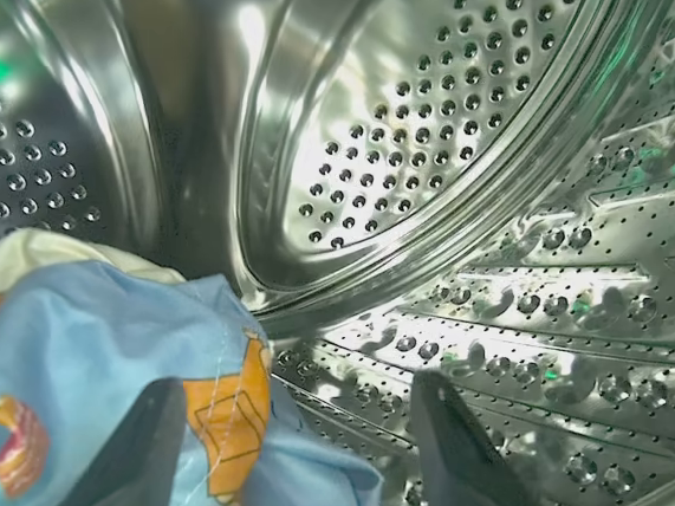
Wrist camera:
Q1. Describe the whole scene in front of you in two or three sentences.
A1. I'm looking into a shiny drum, like the inside of a washing machine or dryer, with raised ridges and many small holes. Light blue fabric with an orange printed pattern is bunched up at the lower left, with some cream-coloured cloth behind it. Two dark gripper fingers reach in from the bottom of the view.

Q2. How much farther into the scene does the spot at 513,359 lie than the point at 33,446, in inches?
A2. Approximately 7.1 in

Q3. Judging from the image, how far is the point at 33,446 from the spot at 494,175, in inches?
A3. Approximately 12.3 in

Q4. Work out how far the spot at 12,339 is from the camera's viewpoint. I need it in inches.
A4. Approximately 5.5 in

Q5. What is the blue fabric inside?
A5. A shiny, perforated drum

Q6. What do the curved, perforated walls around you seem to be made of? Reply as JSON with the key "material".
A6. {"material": "metal"}

